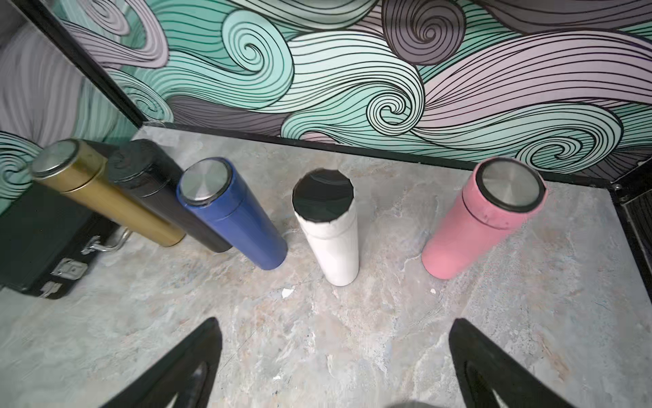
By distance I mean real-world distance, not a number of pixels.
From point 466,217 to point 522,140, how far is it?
0.34m

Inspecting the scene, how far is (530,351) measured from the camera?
0.33m

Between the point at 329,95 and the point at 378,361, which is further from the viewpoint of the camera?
the point at 329,95

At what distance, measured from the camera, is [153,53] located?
19.91 inches

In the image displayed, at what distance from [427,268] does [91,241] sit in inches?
25.00

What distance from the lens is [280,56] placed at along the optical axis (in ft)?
1.45

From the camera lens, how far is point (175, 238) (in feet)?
1.48

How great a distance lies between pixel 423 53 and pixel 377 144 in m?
0.20

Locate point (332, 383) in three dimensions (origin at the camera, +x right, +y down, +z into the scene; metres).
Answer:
(0.001, 0.247, 0.334)

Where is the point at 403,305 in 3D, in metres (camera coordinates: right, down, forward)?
(0.118, 0.158, 0.377)

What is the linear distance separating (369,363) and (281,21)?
0.54m

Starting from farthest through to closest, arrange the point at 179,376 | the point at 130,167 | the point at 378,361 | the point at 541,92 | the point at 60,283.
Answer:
the point at 60,283, the point at 541,92, the point at 378,361, the point at 130,167, the point at 179,376

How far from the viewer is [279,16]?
38.8 cm

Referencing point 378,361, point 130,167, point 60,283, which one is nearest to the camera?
point 130,167

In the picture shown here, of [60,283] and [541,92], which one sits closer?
[541,92]

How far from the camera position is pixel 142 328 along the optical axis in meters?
0.39

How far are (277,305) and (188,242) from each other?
0.23 m

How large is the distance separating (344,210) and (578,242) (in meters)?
0.47

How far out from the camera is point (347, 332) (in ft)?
1.19

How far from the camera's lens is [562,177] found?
1.591 ft

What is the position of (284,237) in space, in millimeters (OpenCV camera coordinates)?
(-93, 66, 452)

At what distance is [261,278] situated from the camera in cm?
41.6

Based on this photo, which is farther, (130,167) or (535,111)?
(535,111)
